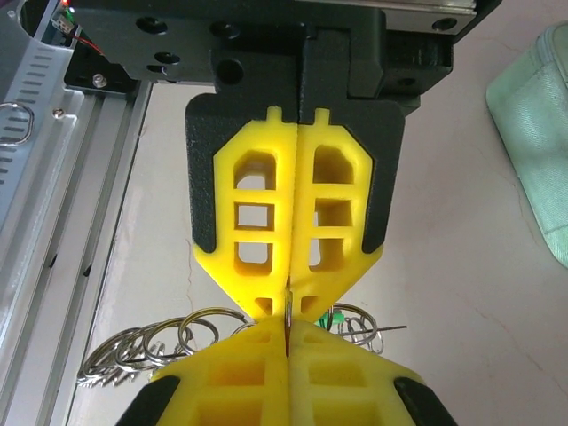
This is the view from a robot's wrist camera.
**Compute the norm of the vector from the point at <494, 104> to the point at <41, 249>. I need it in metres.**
0.495

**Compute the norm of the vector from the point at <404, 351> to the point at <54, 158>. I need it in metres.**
0.363

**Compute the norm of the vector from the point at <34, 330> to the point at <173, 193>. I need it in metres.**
0.155

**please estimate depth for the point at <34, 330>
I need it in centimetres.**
27.1

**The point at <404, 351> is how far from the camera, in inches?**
12.1

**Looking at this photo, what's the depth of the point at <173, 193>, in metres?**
0.327

